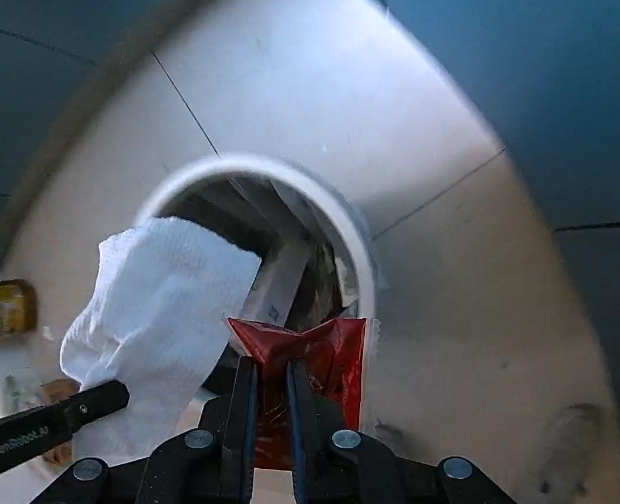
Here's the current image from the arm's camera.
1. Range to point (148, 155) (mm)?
602
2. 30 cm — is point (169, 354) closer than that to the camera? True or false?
True
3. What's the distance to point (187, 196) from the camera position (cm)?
31.1
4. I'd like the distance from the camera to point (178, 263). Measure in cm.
22.6
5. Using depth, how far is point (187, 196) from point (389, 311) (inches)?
12.5
